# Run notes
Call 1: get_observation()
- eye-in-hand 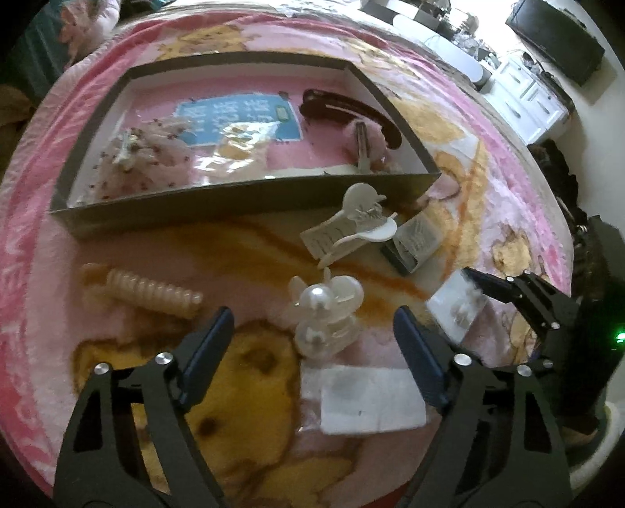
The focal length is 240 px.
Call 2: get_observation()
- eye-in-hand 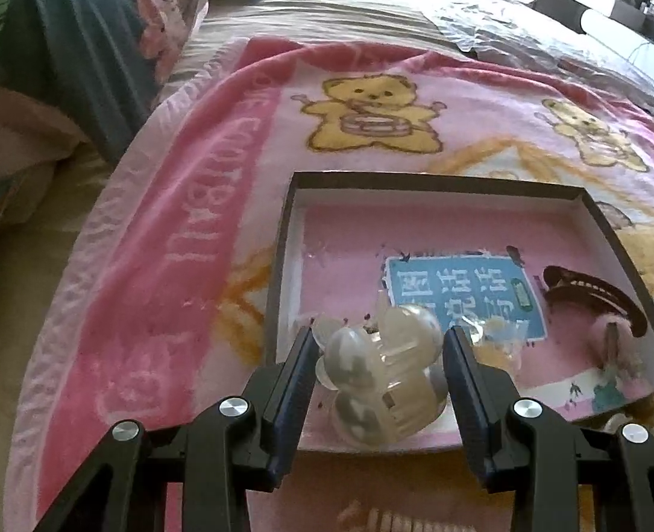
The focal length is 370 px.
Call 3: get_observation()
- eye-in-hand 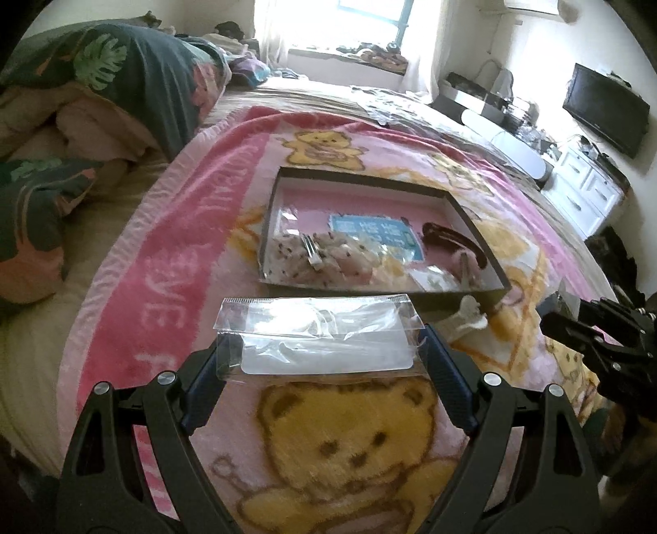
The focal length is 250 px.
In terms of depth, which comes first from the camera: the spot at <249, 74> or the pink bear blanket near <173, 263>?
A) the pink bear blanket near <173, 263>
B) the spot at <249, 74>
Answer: A)
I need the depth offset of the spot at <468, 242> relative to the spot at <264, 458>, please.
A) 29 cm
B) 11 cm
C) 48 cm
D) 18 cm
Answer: D)
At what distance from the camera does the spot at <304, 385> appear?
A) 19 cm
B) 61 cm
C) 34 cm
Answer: A)
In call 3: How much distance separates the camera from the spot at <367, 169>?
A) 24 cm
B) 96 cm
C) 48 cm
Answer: C)
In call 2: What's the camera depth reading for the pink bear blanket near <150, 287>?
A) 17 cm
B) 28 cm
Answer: B)
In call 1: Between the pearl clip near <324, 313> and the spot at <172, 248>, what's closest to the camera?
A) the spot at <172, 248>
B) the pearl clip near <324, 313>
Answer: B)
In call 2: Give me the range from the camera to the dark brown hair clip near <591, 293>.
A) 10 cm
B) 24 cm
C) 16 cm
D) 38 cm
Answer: B)
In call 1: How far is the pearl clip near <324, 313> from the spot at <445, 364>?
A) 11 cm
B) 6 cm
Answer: B)
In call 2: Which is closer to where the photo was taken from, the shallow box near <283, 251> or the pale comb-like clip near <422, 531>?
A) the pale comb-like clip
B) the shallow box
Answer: A)
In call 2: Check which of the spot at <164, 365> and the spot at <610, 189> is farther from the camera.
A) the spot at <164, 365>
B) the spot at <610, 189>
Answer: B)
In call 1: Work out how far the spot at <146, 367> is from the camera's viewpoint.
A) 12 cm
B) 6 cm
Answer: B)
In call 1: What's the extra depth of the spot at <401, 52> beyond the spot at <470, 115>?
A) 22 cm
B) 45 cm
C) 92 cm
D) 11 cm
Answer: D)
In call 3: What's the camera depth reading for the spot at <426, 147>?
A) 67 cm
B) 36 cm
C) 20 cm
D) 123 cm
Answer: A)
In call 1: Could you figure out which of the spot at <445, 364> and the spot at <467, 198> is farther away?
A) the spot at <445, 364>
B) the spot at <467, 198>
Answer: B)
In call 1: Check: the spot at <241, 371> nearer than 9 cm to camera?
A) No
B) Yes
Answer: A)
